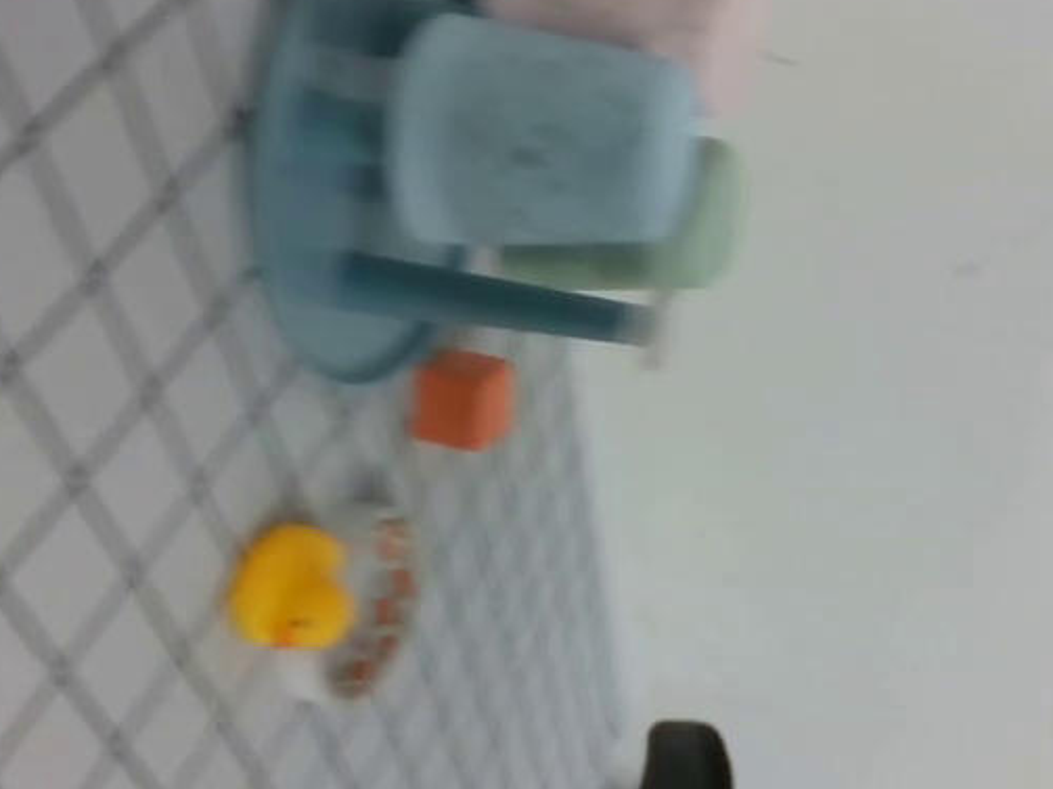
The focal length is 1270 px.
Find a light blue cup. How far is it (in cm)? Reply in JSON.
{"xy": [532, 137], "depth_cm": 38.1}
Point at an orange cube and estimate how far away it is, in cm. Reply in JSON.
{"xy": [463, 388], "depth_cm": 55.2}
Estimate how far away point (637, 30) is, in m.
0.424
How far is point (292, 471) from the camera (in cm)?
47.4
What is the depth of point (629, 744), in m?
1.054
